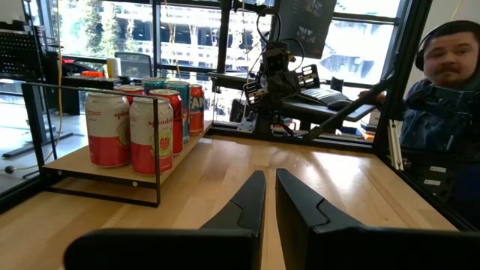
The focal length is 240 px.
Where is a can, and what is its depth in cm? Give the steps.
Pixel: (107, 106)
Edges: (106, 94), (108, 167)
Size in pixels = sqrt((108 - 106)^2 + (167 - 94)^2) = 73 px
Real size ≈ 11.8 cm
Distance = focal length * real size / size in pixels = 240 * 11.8 / 73 = 38.8 cm
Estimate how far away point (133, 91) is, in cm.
43.3
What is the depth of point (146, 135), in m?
0.36
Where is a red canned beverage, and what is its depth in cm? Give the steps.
Pixel: (197, 98)
Edges: (196, 85), (196, 133)
Size in pixels = 133 - 85 = 48 px
Real size ≈ 12.0 cm
Distance = focal length * real size / size in pixels = 240 * 12.0 / 48 = 60.0 cm
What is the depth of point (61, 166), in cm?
39.7
